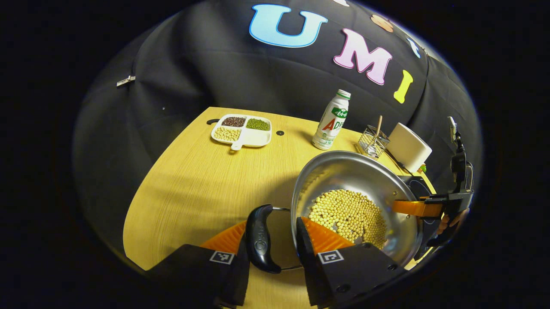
(1) How much further away from here is pixel (x=310, y=148) than pixel (x=222, y=134), in centimetres? A rough figure will do.
Solution: 6
(2) How far off is pixel (x=306, y=59) from pixel (x=268, y=184), in centimetres? A rough figure will do.
Solution: 58
(3) How much distance separates the camera from pixel (x=306, y=59), in centimetres? A rough figure will do.
Solution: 43
(4) Work out how far pixel (x=192, y=87) is from the camera's viewpoint. Measure in centimetres. A rough figure will do.
Solution: 42
